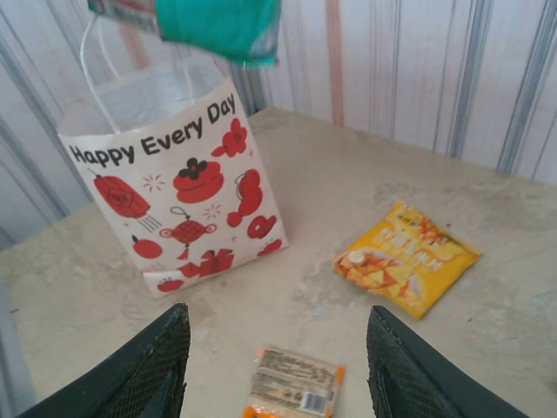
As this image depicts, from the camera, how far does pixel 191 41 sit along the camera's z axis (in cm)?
22.5

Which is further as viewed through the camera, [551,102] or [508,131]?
[508,131]

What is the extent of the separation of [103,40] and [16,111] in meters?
0.214

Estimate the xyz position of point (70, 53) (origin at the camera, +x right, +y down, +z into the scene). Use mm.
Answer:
(-397, -296, 656)

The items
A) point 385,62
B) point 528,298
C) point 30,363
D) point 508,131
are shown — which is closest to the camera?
point 528,298

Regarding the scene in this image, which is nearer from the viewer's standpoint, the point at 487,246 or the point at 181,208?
the point at 181,208

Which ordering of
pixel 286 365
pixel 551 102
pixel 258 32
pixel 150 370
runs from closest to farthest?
pixel 150 370 < pixel 258 32 < pixel 286 365 < pixel 551 102

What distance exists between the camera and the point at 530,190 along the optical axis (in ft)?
1.705

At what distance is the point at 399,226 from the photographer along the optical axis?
0.479 m

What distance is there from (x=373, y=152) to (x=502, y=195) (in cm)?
23.6

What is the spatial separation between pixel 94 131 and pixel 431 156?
55.6cm

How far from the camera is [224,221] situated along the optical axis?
41.4 centimetres

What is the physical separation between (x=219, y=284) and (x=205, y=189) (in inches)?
6.77

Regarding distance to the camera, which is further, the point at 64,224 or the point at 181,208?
the point at 64,224

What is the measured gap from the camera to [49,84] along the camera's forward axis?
65.1cm

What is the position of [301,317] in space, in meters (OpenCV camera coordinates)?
(0.031, 0.136, 0.422)

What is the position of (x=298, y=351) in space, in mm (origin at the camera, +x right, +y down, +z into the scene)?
(26, 164, 389)

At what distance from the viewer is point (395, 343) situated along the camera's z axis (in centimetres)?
7.6

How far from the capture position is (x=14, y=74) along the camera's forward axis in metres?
0.612

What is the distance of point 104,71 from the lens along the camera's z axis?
70.5 centimetres

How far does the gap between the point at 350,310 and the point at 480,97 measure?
39.3cm

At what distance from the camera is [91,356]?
0.432 meters

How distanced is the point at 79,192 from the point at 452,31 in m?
0.785
